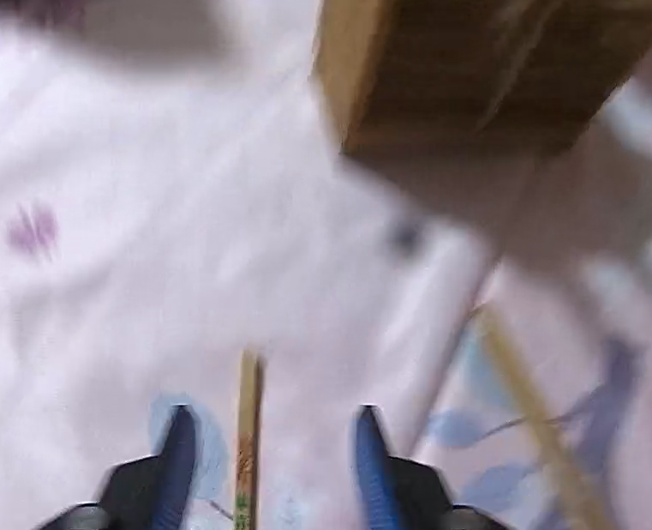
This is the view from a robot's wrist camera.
<question>So how far away from us is the pink flowered cloth at (35,323) in this picture (centimeters)? Tell me briefly.</question>
<answer>18.5 cm or so.</answer>
<question>Looking at this photo, what's the depth of the point at (499,37) (centimeters)? Tell me briefly.</question>
<answer>18.8 cm from the camera.</answer>
<question>How far does the camera sit from the point at (406,483) (centimeters)? Tell me briefly.</question>
<answer>Looks like 9.2 cm.</answer>
<question>Is it the case that the point at (463,174) is closer to the camera than the point at (461,103)?</question>
<answer>No.</answer>
